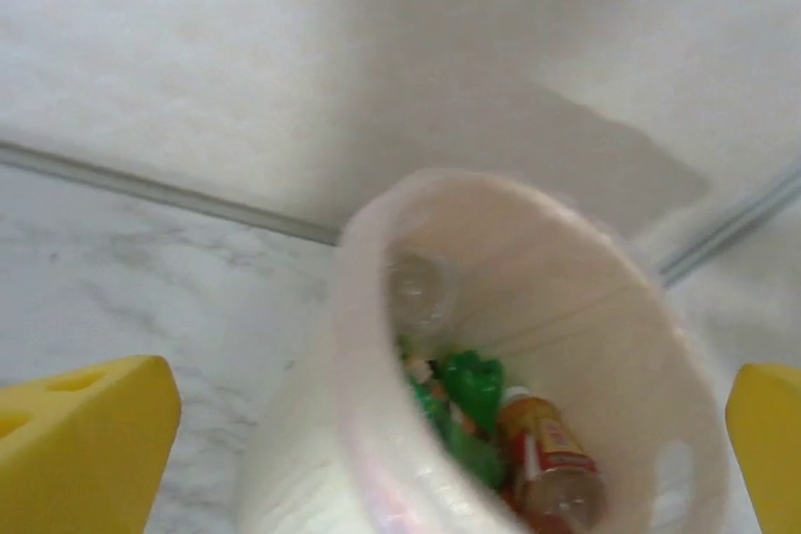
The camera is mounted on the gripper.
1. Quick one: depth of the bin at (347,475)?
The depth is 28.1cm.
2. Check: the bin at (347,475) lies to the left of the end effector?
Yep.
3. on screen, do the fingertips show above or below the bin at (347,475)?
The fingertips appear above the bin at (347,475) in the picture.
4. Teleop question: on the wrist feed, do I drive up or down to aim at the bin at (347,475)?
Move the hand down.
